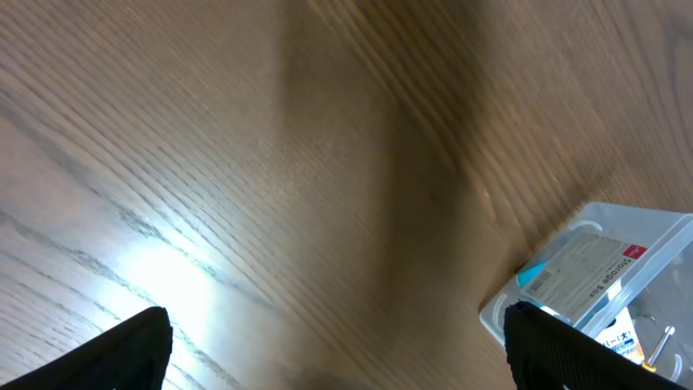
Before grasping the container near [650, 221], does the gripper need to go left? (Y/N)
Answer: N
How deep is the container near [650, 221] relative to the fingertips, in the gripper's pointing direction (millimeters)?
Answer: Around 166 mm
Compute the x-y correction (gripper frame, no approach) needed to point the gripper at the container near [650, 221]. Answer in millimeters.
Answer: 237 mm to the right; 66 mm down
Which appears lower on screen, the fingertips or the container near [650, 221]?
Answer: The fingertips
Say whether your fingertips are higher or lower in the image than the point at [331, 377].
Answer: Higher
